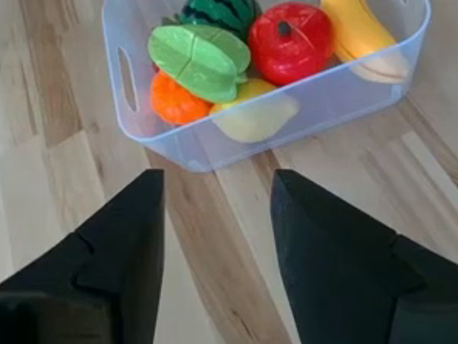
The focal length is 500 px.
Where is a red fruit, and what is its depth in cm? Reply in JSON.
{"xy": [288, 41], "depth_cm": 32.1}
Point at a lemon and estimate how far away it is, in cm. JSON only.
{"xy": [254, 112], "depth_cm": 29.9}
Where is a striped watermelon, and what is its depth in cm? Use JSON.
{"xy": [222, 5], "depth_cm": 34.8}
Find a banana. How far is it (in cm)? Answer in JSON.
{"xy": [361, 20], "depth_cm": 32.7}
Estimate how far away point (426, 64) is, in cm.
34.1
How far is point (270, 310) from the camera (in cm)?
30.8
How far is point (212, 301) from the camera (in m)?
0.324
